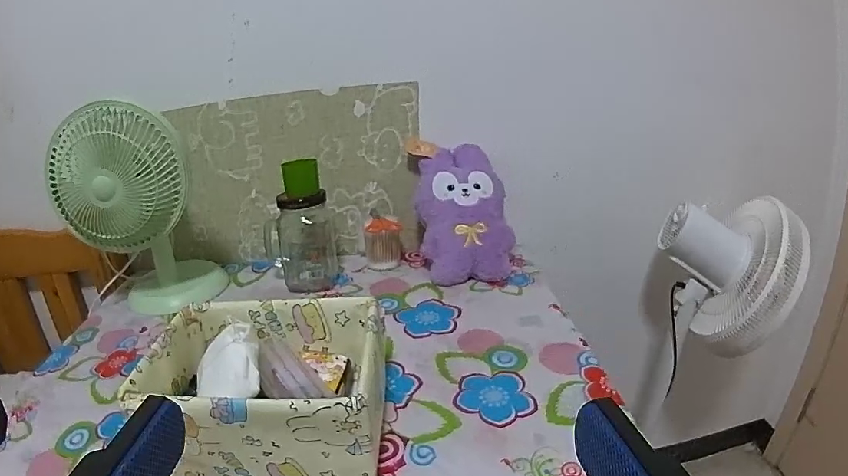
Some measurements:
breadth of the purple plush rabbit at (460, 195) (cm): 12.4
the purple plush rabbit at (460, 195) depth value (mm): 671
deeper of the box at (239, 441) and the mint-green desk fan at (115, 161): mint-green desk fan
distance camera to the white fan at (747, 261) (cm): 59.6
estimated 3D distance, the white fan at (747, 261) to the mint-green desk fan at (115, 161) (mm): 941
